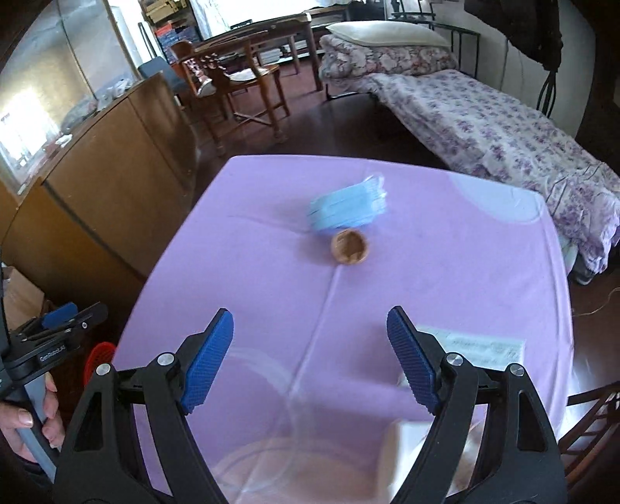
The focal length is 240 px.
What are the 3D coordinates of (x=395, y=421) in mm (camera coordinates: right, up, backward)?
(60, -124, -130)

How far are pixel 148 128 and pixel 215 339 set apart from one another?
109.4 centimetres

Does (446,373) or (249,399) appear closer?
(446,373)

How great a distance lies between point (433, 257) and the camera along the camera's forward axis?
0.648 ft

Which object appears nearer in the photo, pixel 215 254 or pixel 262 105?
pixel 215 254

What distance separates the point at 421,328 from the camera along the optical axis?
0.544ft

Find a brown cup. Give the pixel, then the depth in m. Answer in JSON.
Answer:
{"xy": [348, 247], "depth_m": 0.207}

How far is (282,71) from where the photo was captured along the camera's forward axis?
2.336m

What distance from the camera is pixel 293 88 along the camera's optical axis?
6.064 feet

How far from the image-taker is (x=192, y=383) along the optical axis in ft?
0.211

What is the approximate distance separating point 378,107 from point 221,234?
44.41 inches

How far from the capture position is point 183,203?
39.58 inches

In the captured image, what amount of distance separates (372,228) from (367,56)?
3.818 ft

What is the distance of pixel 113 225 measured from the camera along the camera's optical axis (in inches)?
19.05

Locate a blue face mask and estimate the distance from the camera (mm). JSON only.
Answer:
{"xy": [347, 209], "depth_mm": 211}

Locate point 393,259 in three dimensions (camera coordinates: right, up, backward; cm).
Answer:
(7.4, -1.0, -20.5)

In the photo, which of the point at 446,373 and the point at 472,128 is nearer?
the point at 446,373

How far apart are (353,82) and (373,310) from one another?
4.081 ft

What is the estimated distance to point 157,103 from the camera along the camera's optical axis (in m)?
0.843
